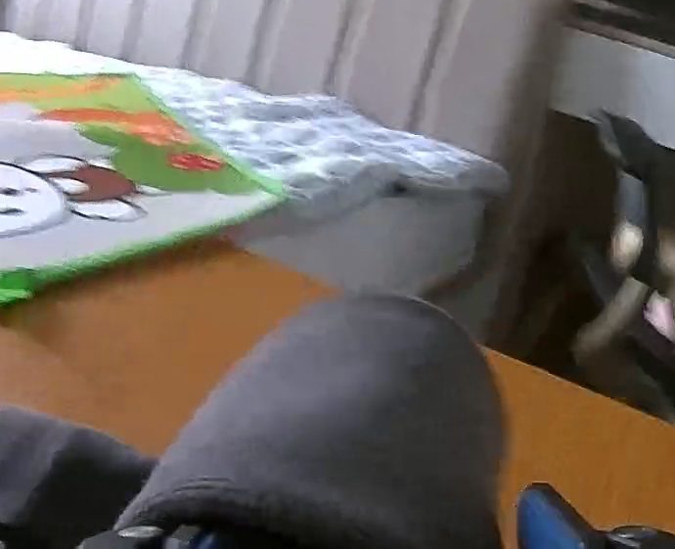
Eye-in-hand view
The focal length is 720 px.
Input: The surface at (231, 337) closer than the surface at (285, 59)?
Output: Yes
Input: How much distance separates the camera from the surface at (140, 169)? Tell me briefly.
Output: The depth of the surface at (140, 169) is 579 millimeters.
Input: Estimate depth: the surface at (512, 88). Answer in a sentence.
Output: The range from the camera to the surface at (512, 88) is 1199 millimeters.
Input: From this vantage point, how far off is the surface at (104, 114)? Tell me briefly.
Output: The camera depth at the surface at (104, 114) is 761 millimeters.
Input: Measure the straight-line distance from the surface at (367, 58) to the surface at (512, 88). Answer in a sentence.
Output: Measured in 3D, the distance from the surface at (367, 58) to the surface at (512, 88) is 280 millimeters.
